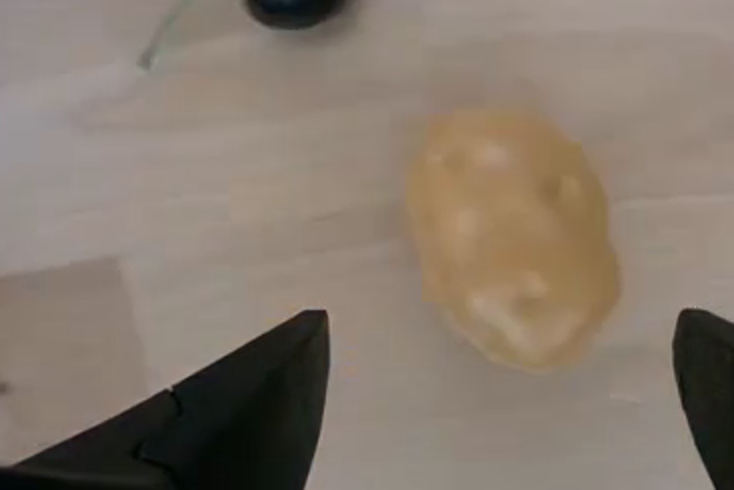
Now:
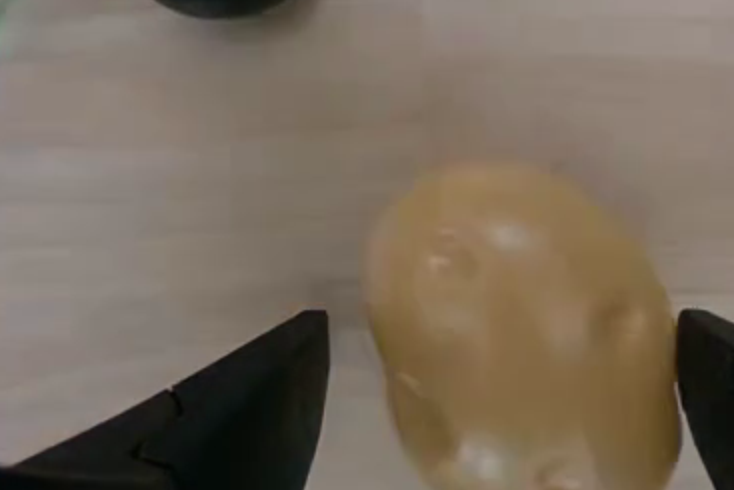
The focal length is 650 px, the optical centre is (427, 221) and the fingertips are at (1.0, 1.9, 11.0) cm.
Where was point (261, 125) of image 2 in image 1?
[330, 98]
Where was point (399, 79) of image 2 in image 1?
[419, 59]
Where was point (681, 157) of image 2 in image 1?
[623, 98]
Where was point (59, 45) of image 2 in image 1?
[196, 58]
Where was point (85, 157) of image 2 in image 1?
[215, 130]
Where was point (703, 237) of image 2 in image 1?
[646, 154]
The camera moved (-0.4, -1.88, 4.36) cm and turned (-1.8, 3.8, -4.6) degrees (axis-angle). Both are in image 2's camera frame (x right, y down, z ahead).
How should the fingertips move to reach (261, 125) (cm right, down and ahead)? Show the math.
Match in image 1: (330, 98)
Lens distortion: small
Corrected for the turn = (330, 98) rotated by (1.8, -3.8, 4.6) degrees = (296, 66)
Parallax in y = 66 - 125 = -59 px
Pixels from centre = 66 - 221 = -155 px
Depth = (focal length × move down - pixels from centre × move ahead) / parallax = (650 × (-1.88) - (-155) × 4.36) / (-59) = (-1222 - (-675.8)) / (-59) = -546.2 / (-59) = 9.3 cm
Right of the camera = (x - centre x) × depth / focal length = (261 - 427) × 9.3 / 650 = -2.4 cm
Down from the camera = (y - centre y) × depth / focal length = (125 - 221) × 9.3 / 650 = -1.4 cm
Offset = (right, down, depth) - fingertips = (-2.4, -1.4, 9.3) - (1.0, 1.9, 11.0) = (-3.4, -3.3, -1.7) cm
Between the fingers? no
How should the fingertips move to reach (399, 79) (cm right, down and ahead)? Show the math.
Match in image 1: (419, 59)
Lens distortion: small
Corrected for the turn = (419, 59) rotated by (1.8, -3.8, 4.6) degrees = (390, 35)
Parallax in y = 35 - 79 = -44 px
Pixels from centre = 35 - 221 = -186 px
Depth = (focal length × move down - pixels from centre × move ahead) / parallax = (650 × (-1.88) - (-186) × 4.36) / (-44) = (-1222 - (-810.96)) / (-44) = -411.04 / (-44) = 9.3 cm
Right of the camera = (x - centre x) × depth / focal length = (399 - 427) × 9.3 / 650 = -0.4 cm
Down from the camera = (y - centre y) × depth / focal length = (79 - 221) × 9.3 / 650 = -2.0 cm
Offset = (right, down, depth) - fingertips = (-0.4, -2.0, 9.3) - (1.0, 1.9, 11.0) = (-1.4, -3.9, -1.7) cm
Between the fingers? no
